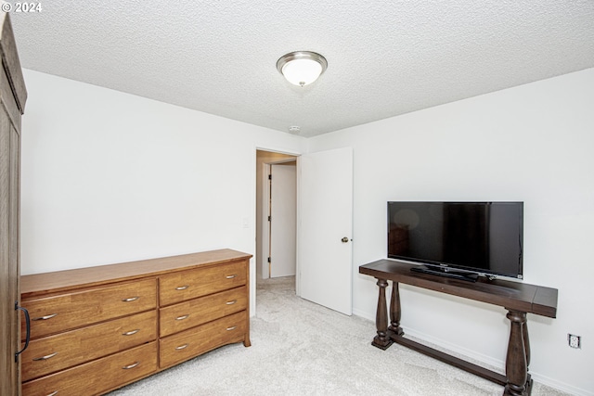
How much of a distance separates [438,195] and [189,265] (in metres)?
2.46

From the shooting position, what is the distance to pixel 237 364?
2.32 m

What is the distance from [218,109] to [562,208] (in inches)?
124

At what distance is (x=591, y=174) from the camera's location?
193 centimetres

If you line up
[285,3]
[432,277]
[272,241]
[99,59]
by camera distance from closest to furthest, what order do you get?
[285,3]
[99,59]
[432,277]
[272,241]

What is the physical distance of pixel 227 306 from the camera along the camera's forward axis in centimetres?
250

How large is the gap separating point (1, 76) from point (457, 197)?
3.00 m

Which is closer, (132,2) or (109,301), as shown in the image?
(132,2)

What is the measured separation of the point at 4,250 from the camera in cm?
82

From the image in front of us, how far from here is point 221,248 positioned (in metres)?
3.04

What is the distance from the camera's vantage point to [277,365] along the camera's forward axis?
231cm

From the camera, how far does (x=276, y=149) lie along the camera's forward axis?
3.62 metres

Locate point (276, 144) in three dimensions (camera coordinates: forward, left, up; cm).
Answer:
(361, 28, 73)

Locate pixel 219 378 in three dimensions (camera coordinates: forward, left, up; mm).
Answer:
(2133, 621, -1449)

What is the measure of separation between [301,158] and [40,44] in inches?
113

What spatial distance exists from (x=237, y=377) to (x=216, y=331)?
438mm

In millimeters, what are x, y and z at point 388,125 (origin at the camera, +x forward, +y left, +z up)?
(3090, -1061, 840)

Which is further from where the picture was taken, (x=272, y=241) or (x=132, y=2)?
(x=272, y=241)

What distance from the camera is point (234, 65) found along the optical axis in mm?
1896

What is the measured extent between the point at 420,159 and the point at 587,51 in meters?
1.36

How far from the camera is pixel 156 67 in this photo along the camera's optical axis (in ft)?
6.37

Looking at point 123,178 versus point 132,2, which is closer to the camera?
point 132,2

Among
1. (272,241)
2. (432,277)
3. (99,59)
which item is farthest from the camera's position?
(272,241)
